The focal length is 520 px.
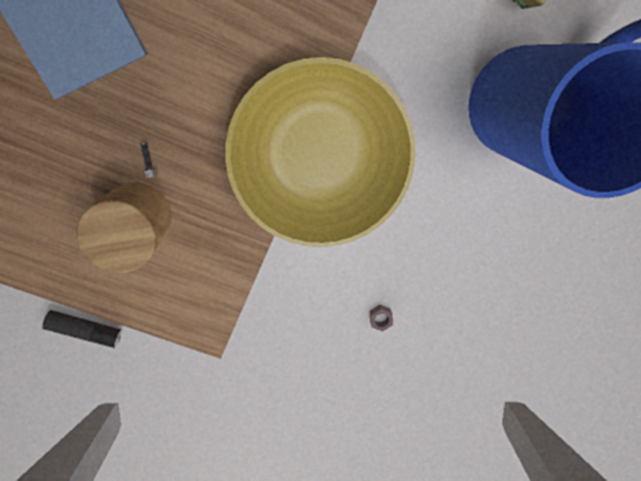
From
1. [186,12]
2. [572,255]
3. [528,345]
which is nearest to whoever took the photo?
[186,12]

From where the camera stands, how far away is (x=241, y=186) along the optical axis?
31.9cm

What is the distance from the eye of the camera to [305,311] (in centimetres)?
37.9

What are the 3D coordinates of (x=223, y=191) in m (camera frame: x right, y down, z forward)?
(-0.064, -0.032, 0.345)

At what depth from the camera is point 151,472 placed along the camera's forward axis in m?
0.42

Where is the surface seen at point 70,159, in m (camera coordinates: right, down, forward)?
(-0.159, -0.052, 0.333)

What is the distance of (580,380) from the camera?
0.41 metres

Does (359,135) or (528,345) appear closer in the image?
(359,135)

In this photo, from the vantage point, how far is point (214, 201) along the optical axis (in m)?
0.35

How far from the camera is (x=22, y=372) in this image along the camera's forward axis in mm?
385

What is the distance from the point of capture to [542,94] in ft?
0.78

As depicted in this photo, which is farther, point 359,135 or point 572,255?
point 572,255

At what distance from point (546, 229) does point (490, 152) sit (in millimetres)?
71

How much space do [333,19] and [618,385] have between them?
35.4 cm

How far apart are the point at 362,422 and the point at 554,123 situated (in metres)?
0.26

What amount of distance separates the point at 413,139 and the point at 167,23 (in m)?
0.16

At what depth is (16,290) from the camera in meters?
0.36
